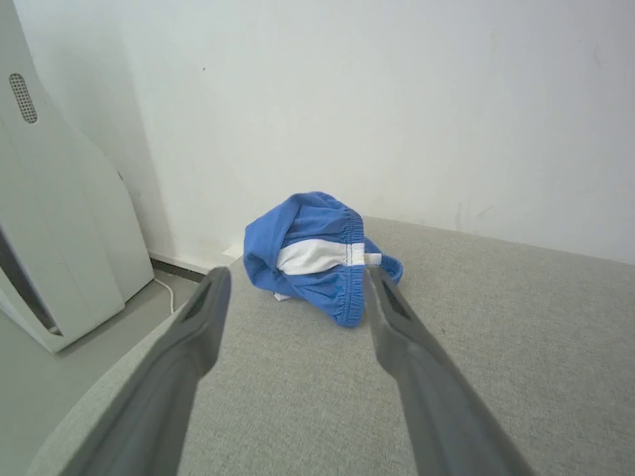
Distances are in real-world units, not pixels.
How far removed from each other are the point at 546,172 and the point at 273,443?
0.514 meters

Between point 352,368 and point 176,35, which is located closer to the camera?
point 352,368

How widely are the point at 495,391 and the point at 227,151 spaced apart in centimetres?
66.4

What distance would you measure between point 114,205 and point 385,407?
0.852 metres

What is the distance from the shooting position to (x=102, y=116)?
2.785 ft

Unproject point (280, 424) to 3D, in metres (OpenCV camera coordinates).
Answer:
(-0.025, 0.127, 0.224)

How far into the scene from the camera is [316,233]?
30.1 centimetres

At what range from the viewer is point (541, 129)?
465mm

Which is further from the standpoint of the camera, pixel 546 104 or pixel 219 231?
pixel 219 231

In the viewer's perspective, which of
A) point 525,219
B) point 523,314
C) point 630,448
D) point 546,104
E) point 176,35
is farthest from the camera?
point 176,35

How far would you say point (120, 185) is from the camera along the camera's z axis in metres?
0.833

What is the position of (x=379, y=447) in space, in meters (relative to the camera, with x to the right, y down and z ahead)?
(0.038, 0.131, 0.206)

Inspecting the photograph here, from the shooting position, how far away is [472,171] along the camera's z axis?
20.93 inches

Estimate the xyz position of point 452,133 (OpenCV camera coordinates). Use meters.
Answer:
(0.212, -0.164, 0.517)

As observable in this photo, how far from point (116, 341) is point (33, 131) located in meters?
0.525

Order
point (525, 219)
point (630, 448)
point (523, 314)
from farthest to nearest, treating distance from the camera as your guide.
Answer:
point (525, 219) → point (523, 314) → point (630, 448)

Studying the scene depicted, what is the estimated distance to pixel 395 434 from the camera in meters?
0.211

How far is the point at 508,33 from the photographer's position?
428 mm

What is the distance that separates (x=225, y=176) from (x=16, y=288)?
0.499m

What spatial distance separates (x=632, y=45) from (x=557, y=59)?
0.081 meters

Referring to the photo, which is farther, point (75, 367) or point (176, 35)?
point (75, 367)

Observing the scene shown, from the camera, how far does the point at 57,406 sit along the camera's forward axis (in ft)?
2.186

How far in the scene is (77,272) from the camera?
2.438 ft
